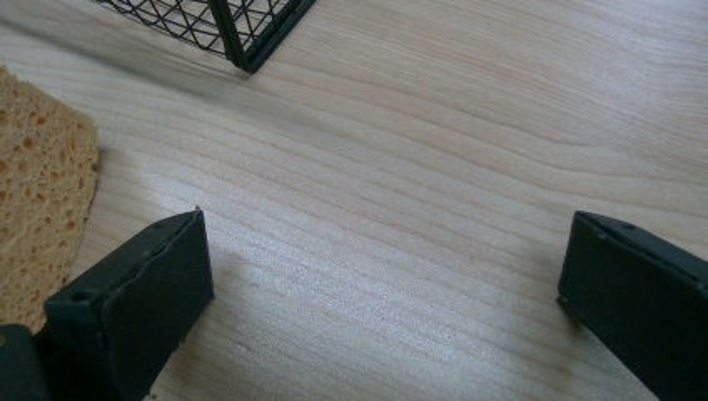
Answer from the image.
Q: From where this photo was taken, how far away is pixel 505,251?
A: 7.9 in
B: 4.0 in
A: B: 4.0 in
Q: How much is the distance from pixel 505,251 to pixel 269,274?
A: 4.5 in
B: 2.6 in
A: B: 2.6 in
Q: Relative to the camera, is pixel 269,274 farther off than pixel 356,82?
A: No
B: Yes
A: A: No
Q: How far is pixel 356,82 located from pixel 601,383?
A: 6.4 in
B: 3.1 in
C: 4.4 in
A: C: 4.4 in
Q: Camera distance of pixel 207,343?
A: 3.6 in
B: 7.0 in
A: A: 3.6 in
Q: please estimate depth for pixel 456,136
A: 7.1 in
B: 4.7 in
A: B: 4.7 in
Q: Depth of pixel 25,258 from the viewer?
A: 5.9 in
B: 3.4 in
A: B: 3.4 in
Q: Give me the range from the camera to pixel 601,383.
A: 2.1 in
B: 3.4 in
A: B: 3.4 in
